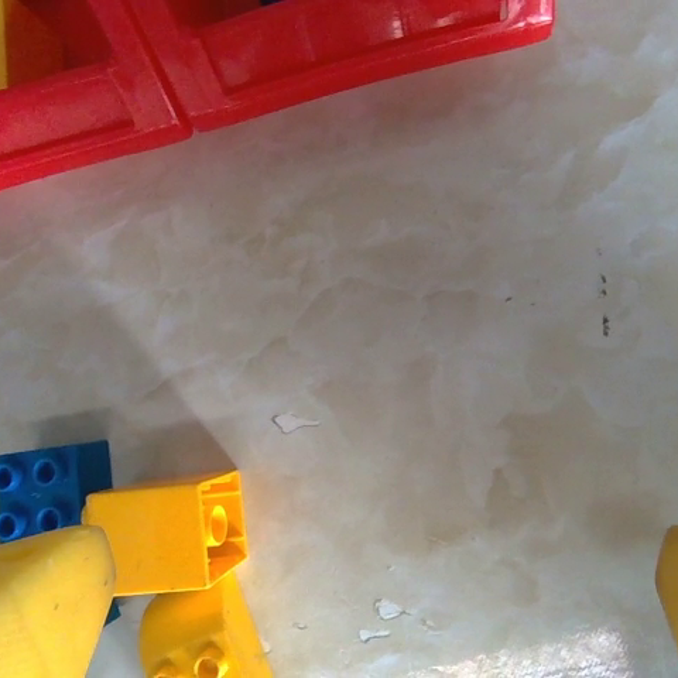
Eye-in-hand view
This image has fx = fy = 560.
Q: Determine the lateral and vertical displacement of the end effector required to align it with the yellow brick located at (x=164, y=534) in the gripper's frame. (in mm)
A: To center the yellow brick located at (x=164, y=534) on the tool axis, the gripper moves 67 mm left and 53 mm down.
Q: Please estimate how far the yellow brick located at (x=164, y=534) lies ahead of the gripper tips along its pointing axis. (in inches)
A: Ignoring sideways offset, the yellow brick located at (x=164, y=534) is ahead of the fingertips along the gripper's pointing direction by 2.3 in.
